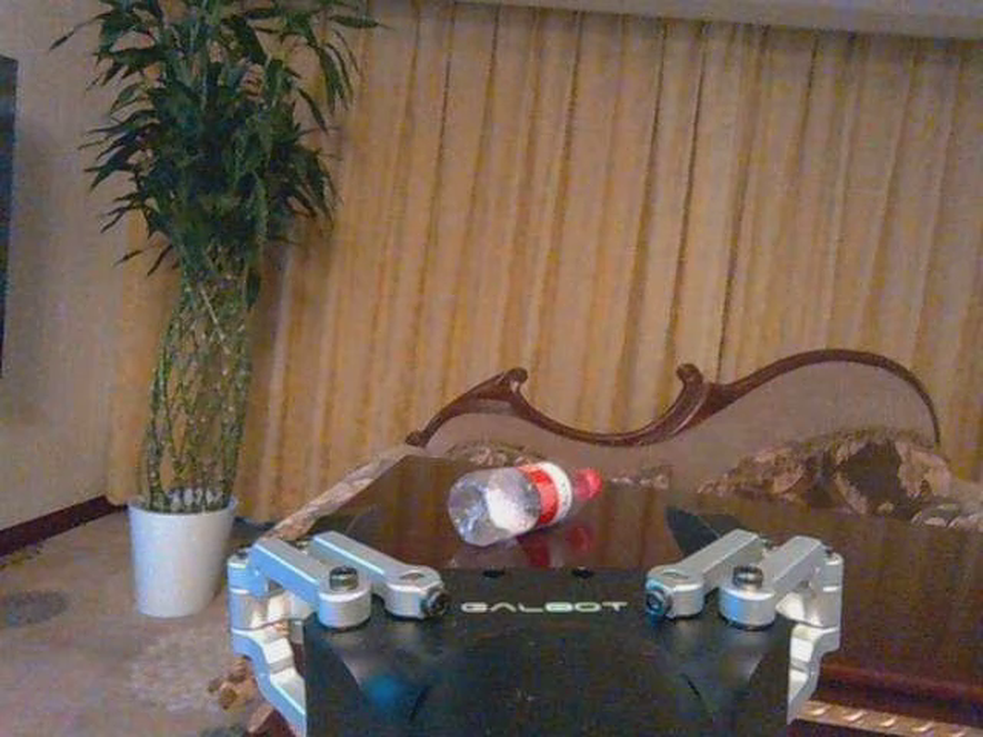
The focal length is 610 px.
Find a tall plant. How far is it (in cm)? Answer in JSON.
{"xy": [206, 131], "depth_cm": 174.1}
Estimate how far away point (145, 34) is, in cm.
192.9
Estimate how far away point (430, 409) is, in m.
2.55
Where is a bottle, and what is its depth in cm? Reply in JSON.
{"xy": [496, 505], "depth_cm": 52.3}
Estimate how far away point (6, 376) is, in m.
2.13
